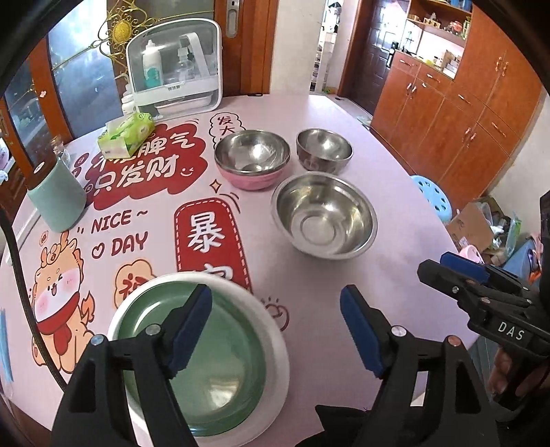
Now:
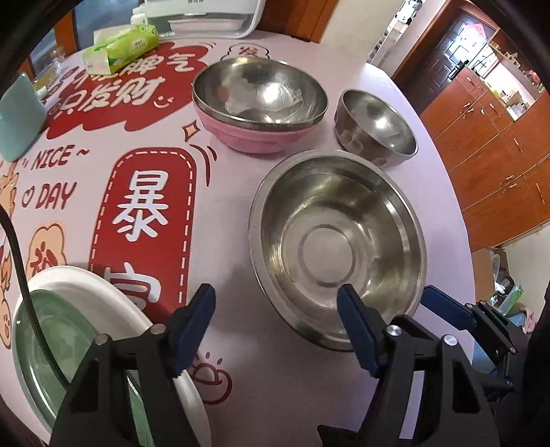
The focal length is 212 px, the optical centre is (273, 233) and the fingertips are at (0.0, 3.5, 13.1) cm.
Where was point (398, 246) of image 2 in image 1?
[355, 210]
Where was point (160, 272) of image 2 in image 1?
[229, 262]
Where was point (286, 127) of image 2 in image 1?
[273, 170]
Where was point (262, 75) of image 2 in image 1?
[248, 142]
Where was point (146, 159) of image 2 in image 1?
[195, 208]
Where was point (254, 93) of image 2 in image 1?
[247, 154]
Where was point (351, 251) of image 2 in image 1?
[331, 224]
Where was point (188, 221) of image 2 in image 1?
[236, 233]
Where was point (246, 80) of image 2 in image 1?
[240, 147]
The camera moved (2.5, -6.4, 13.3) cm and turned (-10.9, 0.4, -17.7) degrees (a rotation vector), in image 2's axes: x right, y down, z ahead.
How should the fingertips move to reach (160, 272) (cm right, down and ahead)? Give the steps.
Same point in image 1: (229, 262)
Lens distortion: too large to triangulate
Estimated depth ≈ 14.5 cm
Right of the camera ≈ -8.8 cm
Down from the camera ≈ 3.0 cm
Offset = (right, down, depth) - fingertips = (-8.8, 3.0, 14.5) - (0.0, 3.5, 13.1) = (-8.8, -0.5, 1.4) cm
Would closing now pinch that exact spot? no
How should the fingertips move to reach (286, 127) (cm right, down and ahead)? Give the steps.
Same point in image 1: (273, 170)
Lens distortion: small
Without the rotation = (273, 170) rotated by (10.9, -0.4, 17.7) degrees = (299, 127)
Parallax in x = 299 - 286 = 13 px
Pixels from centre = 299 - 273 = 26 px
Depth = (focal length · move right - pixels from centre · move ahead) / parallax = (212 · 2.5 - 26 · 13.3) / 13 = (530 - 345.8) / 13 = 184.2 / 13 = 14.2 cm
Right of the camera ≈ 1.0 cm
Down from the camera ≈ -7.8 cm
Offset = (right, down, depth) - fingertips = (1.0, -7.8, 14.2) - (0.0, 3.5, 13.1) = (1.0, -11.3, 1.1) cm
Would closing now pinch that exact spot? no
